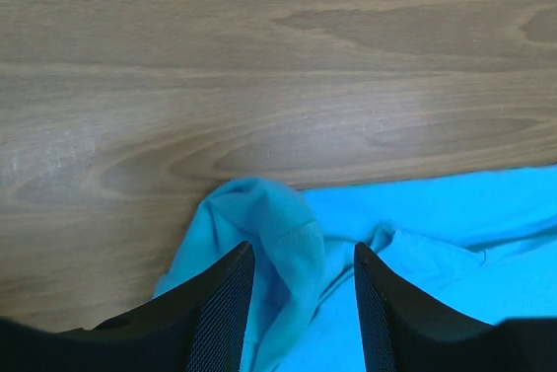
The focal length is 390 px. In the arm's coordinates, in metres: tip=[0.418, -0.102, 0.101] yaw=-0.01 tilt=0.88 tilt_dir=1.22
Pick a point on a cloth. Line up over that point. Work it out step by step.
Cloth: pixel (530, 242)
Spot straight below the gripper: (274, 237)
Offset right in the picture ≈ 0.219 m
Offset up in the picture ≈ -0.022 m
Picture right, in the arm's axes = (cos(yaw), sin(yaw)) = (cos(-0.01), sin(-0.01)) = (1.000, -0.010)
Picture up, in the arm's axes = (-sin(yaw), cos(yaw)) = (0.010, 1.000)
Move = offset right × picture right + offset up × picture up = 0.219 × (1.000, -0.010) + (-0.022) × (0.010, 1.000) = (0.219, -0.024) m
Goal = tip + move = (0.418, -0.102) + (0.219, -0.024) = (0.637, -0.126) m
Length of the move = √(0.219² + (-0.024)²) = 0.220 m
Lined up before moving (within 0.02 m)? 0.220 ≥ 0.02, so no
